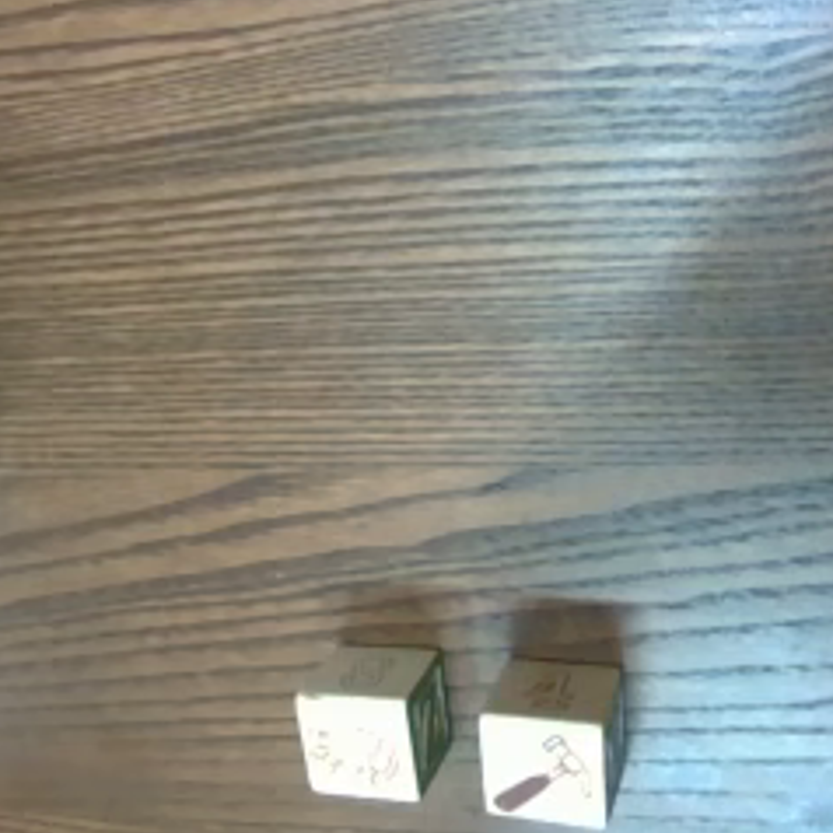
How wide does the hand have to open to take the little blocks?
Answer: I'd say 4.2cm.
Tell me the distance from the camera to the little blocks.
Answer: Approximately 28.7cm.
